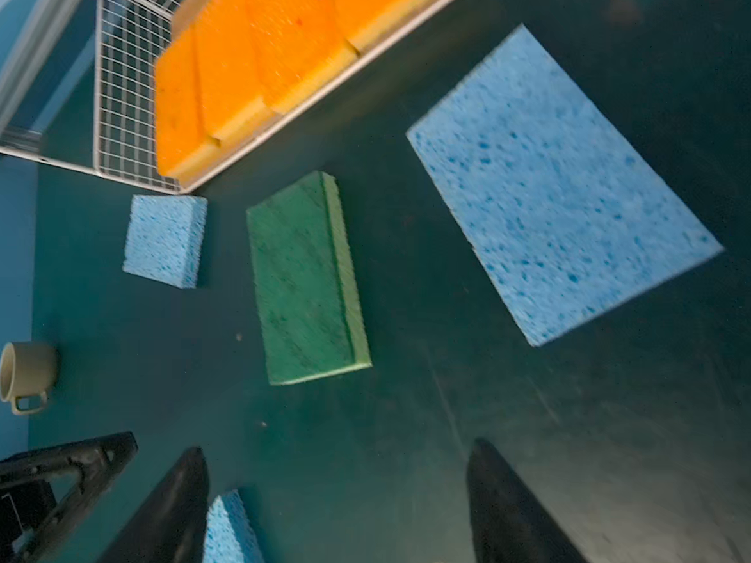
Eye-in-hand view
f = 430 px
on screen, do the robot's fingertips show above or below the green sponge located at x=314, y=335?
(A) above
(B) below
B
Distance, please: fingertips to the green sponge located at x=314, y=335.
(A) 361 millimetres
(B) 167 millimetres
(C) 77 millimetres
B
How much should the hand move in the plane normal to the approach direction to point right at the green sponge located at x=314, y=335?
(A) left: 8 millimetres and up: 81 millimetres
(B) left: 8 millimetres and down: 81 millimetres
B
